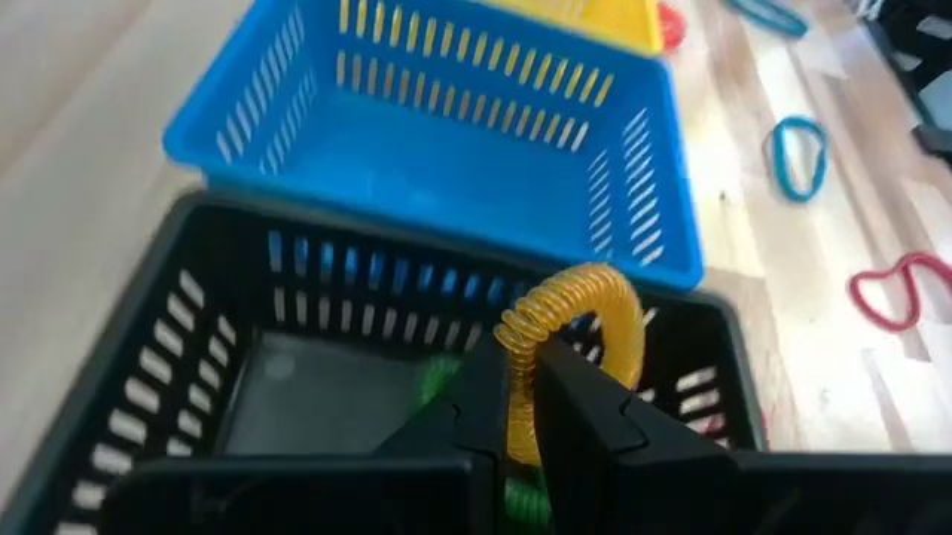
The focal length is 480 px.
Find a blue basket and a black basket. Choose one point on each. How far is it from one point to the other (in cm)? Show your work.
Blue basket: at (432, 113), depth ≈ 22.4 cm
Black basket: at (275, 283), depth ≈ 14.0 cm
Gap in the image plane ≈ 8.6 cm
Depth gap = 22.4 − 14.0 = 8.4 cm
Distance = √(gap in the image plane² + depth gap²) = √(8.6² + 8.4²) = 12.0 cm
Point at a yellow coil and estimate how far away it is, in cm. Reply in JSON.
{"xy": [589, 289], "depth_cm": 10.3}
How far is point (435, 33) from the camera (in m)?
0.20
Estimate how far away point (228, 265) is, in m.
0.13
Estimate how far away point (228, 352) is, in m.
0.14
